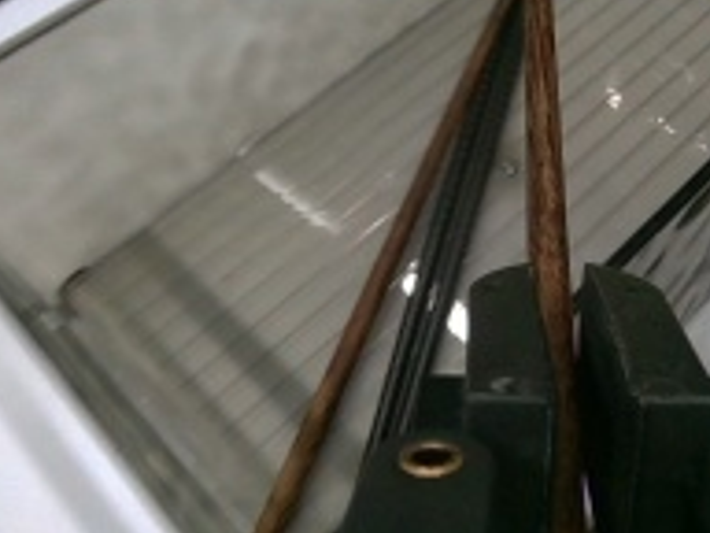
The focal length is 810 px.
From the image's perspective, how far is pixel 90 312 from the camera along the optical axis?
259 mm

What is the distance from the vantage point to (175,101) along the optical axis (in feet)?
0.83

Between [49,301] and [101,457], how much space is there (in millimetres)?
56

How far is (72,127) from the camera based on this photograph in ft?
0.78

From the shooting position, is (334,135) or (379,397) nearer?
(379,397)

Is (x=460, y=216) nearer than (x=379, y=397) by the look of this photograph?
No

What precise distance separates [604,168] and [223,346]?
128 millimetres

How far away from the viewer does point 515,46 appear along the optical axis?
0.910ft

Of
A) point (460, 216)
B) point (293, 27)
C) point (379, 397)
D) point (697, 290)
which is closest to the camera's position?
point (697, 290)

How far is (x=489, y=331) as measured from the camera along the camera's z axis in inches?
3.34

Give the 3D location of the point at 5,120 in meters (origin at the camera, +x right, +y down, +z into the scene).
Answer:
(-0.089, -0.038, 0.224)

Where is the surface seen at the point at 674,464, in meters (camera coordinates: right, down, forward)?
(0.029, 0.018, 0.068)

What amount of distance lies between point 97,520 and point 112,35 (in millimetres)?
129

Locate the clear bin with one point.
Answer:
(249, 198)

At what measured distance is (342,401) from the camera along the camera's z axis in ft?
0.74

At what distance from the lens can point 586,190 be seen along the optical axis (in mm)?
243

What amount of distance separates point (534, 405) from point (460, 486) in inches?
0.46

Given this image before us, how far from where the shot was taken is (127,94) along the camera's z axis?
0.795 feet
